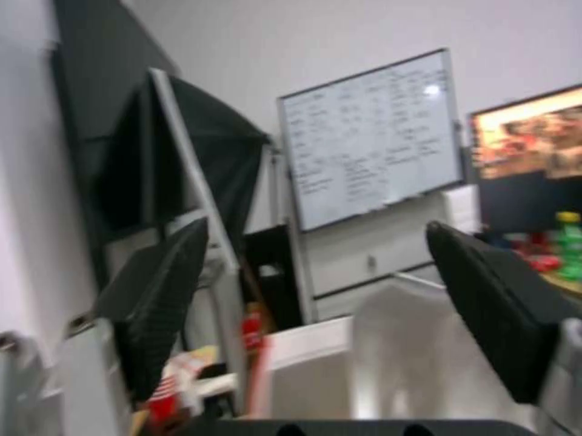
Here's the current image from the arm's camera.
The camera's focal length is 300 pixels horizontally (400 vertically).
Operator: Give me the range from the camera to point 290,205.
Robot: I'd say 271 cm.
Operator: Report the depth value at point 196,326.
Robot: 174 cm or so.
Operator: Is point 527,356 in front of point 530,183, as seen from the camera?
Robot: Yes
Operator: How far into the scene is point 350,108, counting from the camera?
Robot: Looks like 250 cm.
